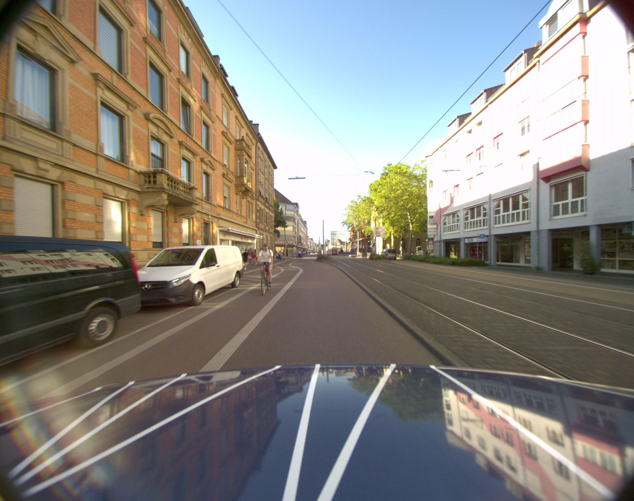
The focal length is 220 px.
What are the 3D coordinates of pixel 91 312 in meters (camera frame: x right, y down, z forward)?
(-3.83, 1.00, 3.75)

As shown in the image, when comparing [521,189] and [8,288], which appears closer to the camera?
[8,288]

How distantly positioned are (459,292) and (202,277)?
362 inches

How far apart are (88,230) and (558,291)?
1847cm

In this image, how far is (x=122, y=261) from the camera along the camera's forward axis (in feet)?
14.7

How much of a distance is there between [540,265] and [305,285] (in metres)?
18.3

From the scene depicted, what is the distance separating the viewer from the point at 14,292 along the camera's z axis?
9.30ft

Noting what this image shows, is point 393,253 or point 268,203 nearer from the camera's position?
point 268,203

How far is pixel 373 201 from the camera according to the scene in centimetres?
4532

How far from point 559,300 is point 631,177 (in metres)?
11.5

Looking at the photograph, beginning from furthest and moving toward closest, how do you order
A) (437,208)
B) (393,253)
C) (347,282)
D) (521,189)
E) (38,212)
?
(393,253) → (437,208) → (521,189) → (347,282) → (38,212)

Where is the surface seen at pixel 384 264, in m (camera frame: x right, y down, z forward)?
(7.29, 1.23, 24.47)

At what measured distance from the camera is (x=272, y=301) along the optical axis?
25.0 feet

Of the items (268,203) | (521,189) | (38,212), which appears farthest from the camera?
(268,203)

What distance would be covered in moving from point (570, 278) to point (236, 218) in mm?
25614

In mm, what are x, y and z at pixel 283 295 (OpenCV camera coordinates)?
(-1348, 1627, 8616)

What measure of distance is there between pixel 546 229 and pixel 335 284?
17.0 meters

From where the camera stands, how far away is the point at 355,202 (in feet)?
255

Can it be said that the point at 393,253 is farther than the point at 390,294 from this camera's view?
Yes

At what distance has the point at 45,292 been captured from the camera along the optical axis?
10.3 ft

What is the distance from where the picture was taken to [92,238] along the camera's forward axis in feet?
26.6

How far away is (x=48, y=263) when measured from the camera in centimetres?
321

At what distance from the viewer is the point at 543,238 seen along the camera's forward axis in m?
16.4
